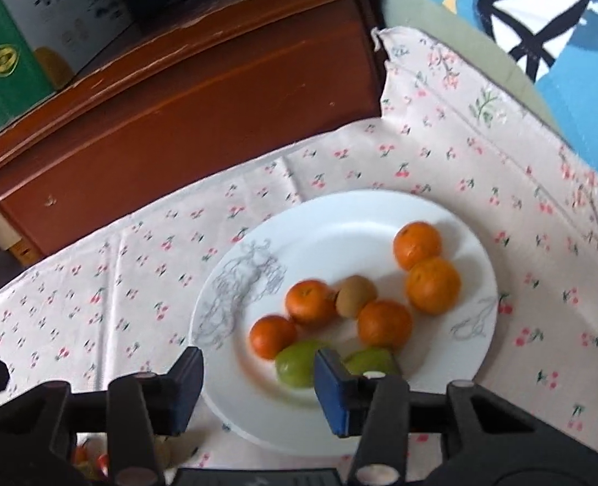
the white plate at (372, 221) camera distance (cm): 31
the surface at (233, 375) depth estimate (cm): 24
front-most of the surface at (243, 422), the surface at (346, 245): surface at (243, 422)
